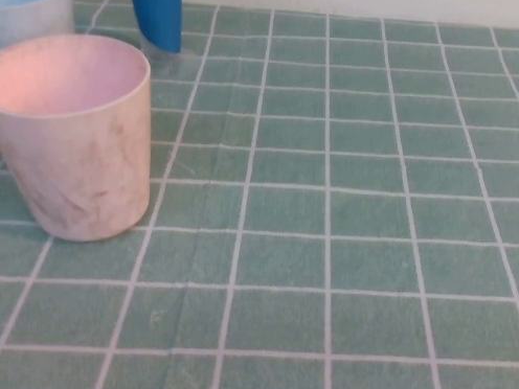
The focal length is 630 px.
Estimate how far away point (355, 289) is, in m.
0.307
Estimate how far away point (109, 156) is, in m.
0.276
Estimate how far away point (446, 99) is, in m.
0.450
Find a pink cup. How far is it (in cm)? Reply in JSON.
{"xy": [76, 134], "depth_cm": 25.9}
